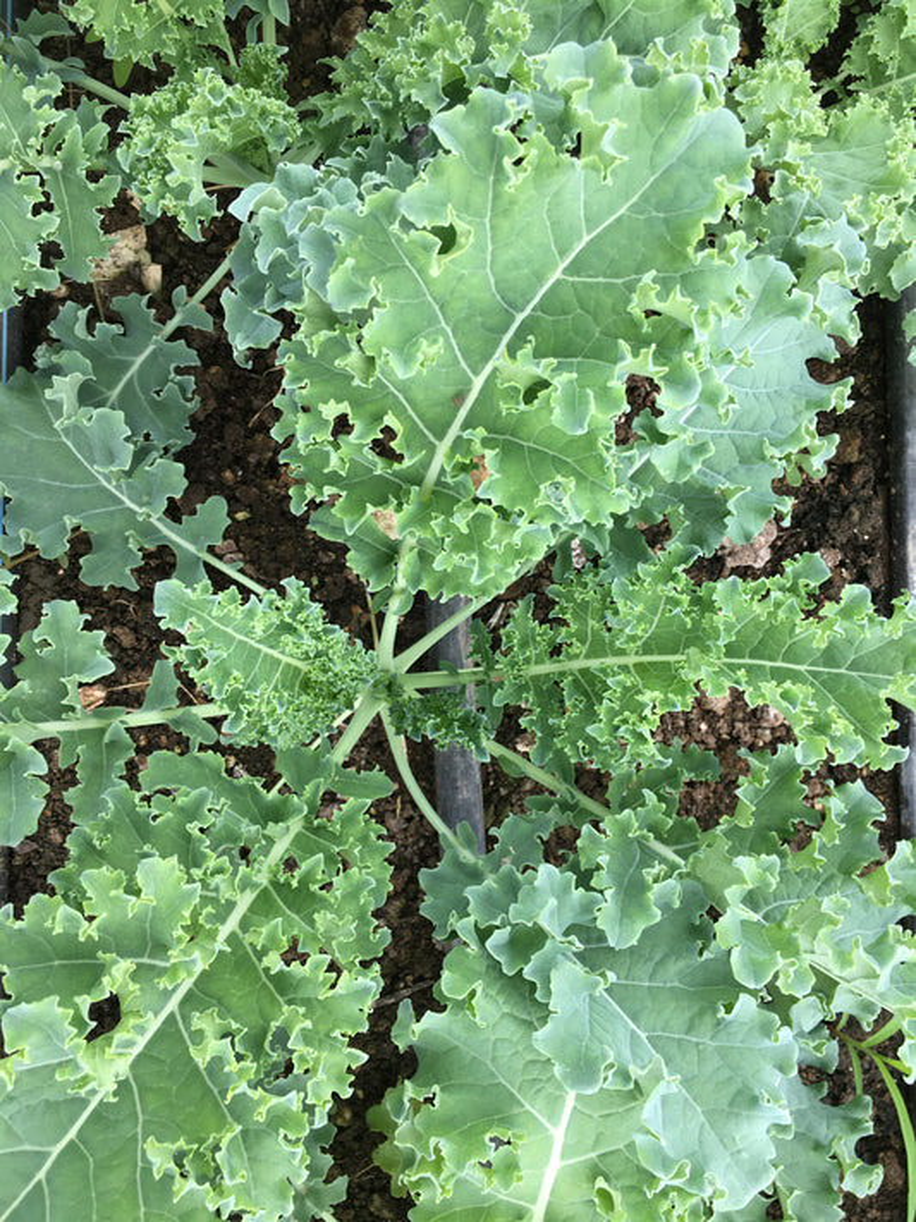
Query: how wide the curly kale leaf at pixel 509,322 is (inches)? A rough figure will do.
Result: Just about 6 inches.
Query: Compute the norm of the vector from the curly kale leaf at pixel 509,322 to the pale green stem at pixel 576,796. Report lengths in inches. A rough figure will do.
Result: About 7 inches apart.
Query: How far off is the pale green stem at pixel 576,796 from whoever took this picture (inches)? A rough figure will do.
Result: 21 inches or so.
